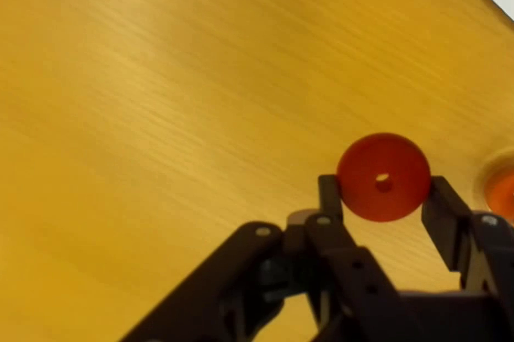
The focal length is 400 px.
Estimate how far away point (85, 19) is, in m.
0.25
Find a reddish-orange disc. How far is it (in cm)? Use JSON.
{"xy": [382, 168], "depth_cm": 15.3}
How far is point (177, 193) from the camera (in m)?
0.30
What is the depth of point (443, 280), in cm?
30.1
